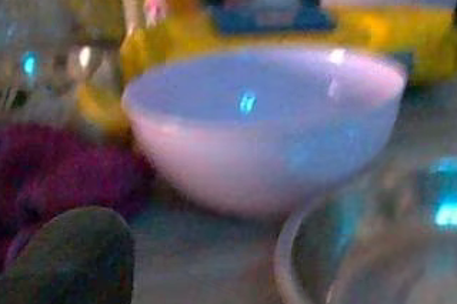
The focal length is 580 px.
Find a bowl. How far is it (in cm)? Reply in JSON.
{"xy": [256, 139], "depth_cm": 24.0}
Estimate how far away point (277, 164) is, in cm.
24.9
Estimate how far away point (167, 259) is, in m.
0.27
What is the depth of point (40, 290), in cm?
7.1
